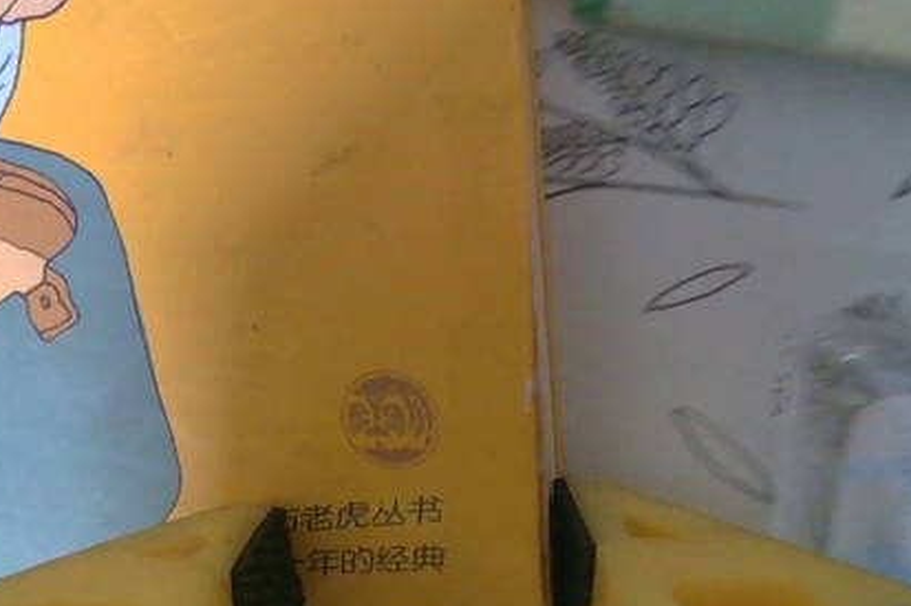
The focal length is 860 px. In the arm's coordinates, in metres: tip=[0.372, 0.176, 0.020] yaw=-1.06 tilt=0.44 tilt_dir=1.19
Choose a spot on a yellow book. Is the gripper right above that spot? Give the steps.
Yellow book: at (113, 170)
Where the gripper would land: (407, 532)
Error right in the picture ≈ -0.030 m
Error up in the picture ≈ 0.040 m
Picture right, in the arm's axes = (cos(yaw), sin(yaw)) = (cos(-1.06), sin(-1.06)) = (0.489, -0.872)
Picture up, in the arm's axes = (-sin(yaw), cos(yaw)) = (0.872, 0.489)
Move = error right · picture right + error up · picture up = -0.030 · (0.489, -0.872) + 0.040 · (0.872, 0.489) = (0.020, 0.046) m
Target = tip + move = (0.372, 0.176) + (0.020, 0.046) = (0.392, 0.222) m
Length of the move = √(0.020² + 0.046²) = 0.050 m
Lined up (within 0.02 m)? 0.050 ≥ 0.02, so no
